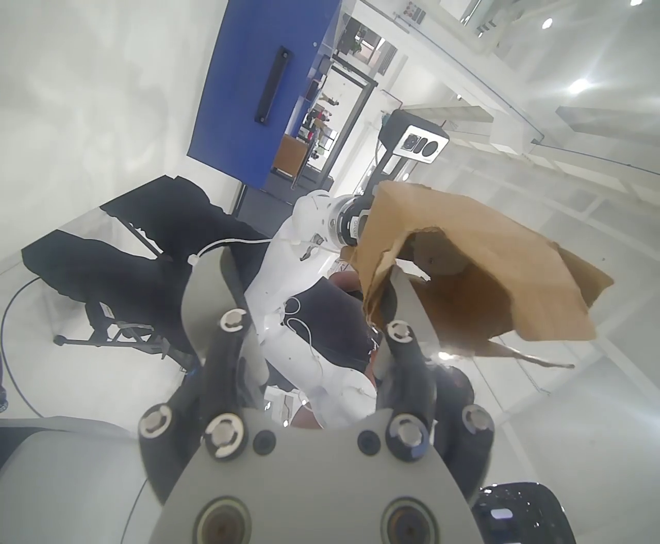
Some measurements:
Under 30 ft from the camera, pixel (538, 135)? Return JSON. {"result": true}
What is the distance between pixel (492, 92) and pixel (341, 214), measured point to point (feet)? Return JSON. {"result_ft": 20.6}
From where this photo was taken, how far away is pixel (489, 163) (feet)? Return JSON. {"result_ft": 18.8}
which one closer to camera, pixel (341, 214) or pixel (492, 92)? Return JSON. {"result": "pixel (341, 214)"}
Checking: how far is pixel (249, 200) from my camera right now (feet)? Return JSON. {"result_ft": 15.6}
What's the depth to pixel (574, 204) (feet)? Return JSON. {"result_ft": 13.9}
